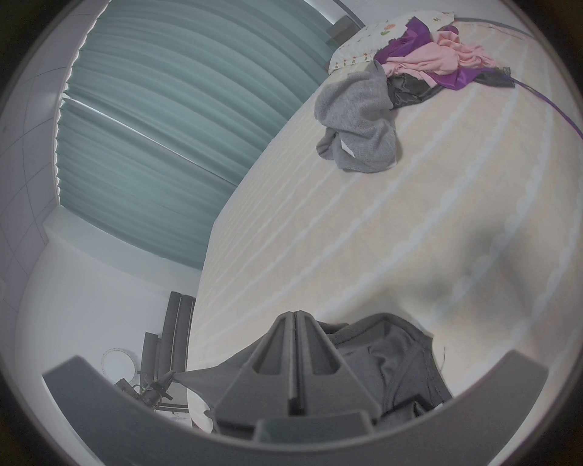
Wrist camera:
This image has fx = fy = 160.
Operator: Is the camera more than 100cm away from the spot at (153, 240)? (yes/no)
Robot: Yes.
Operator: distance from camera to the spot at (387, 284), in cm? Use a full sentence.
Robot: The distance between the lens and the spot at (387, 284) is 15.8cm.
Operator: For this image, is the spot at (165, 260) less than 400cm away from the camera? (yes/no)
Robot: Yes.
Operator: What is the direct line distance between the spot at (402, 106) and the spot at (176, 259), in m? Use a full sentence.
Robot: Taking depth into account, the spot at (402, 106) and the spot at (176, 259) are 2.913m apart.
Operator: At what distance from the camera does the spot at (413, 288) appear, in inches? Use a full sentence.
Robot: From the lens, the spot at (413, 288) is about 5.3in away.
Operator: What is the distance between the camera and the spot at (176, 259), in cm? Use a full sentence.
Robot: Relative to the camera, the spot at (176, 259) sits at a depth of 215.8cm.
